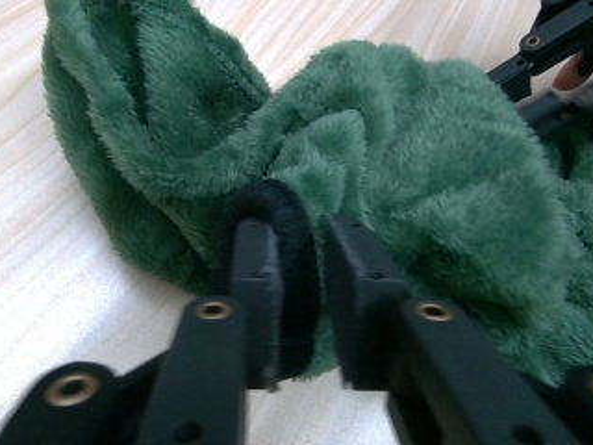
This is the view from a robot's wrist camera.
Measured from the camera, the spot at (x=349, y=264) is 82 mm away.
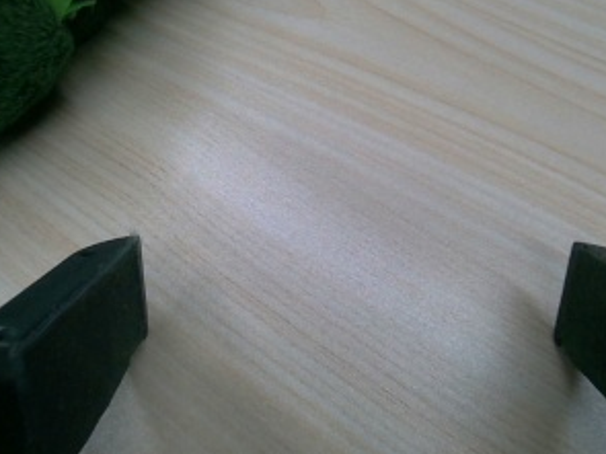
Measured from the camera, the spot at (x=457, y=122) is 126 mm away.
